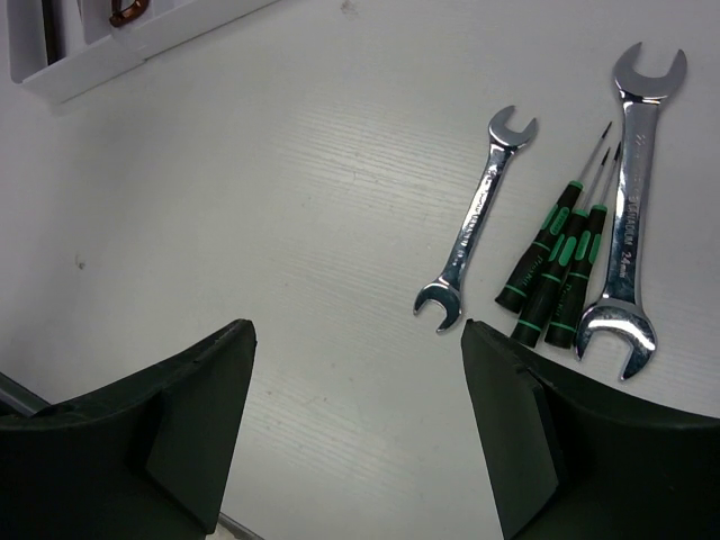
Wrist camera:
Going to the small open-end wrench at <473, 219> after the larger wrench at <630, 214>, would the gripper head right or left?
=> left
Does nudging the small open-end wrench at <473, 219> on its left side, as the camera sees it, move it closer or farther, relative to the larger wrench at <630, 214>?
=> closer
